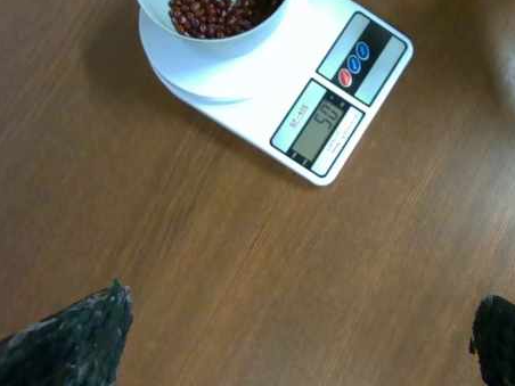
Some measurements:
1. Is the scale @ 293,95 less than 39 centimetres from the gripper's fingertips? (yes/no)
yes
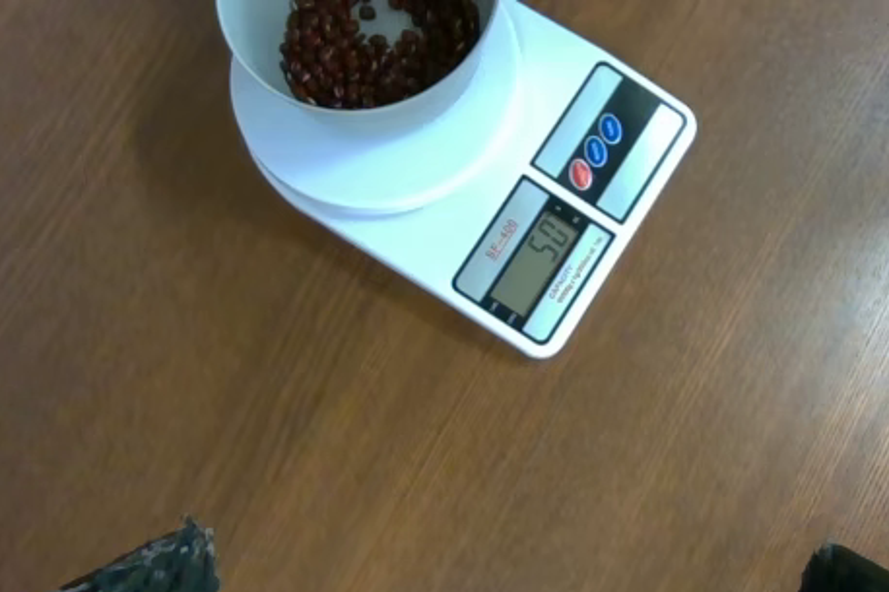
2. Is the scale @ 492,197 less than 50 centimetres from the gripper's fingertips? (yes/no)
yes
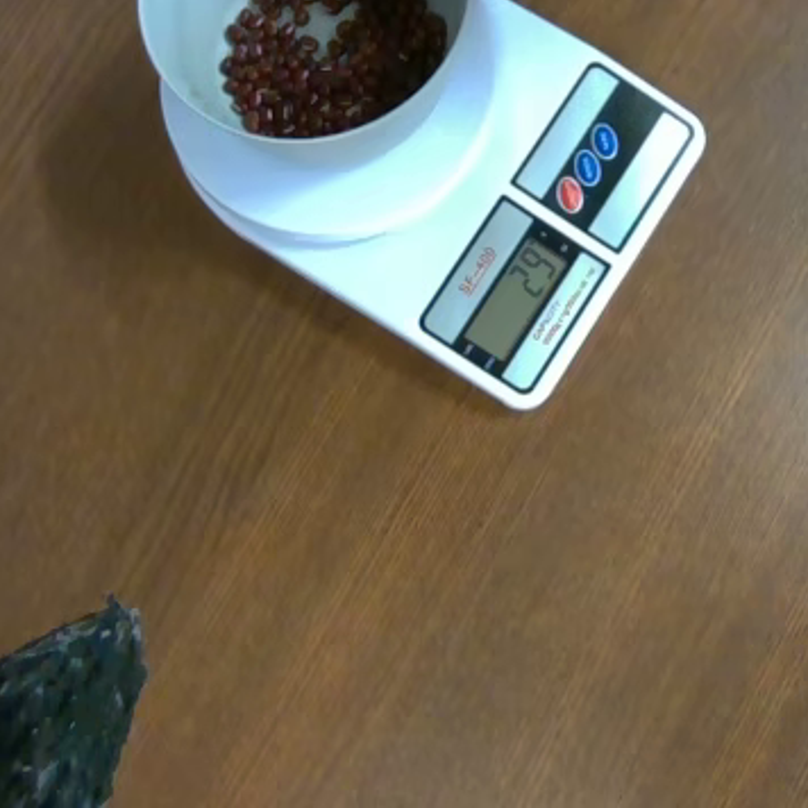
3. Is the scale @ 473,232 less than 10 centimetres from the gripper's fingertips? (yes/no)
no
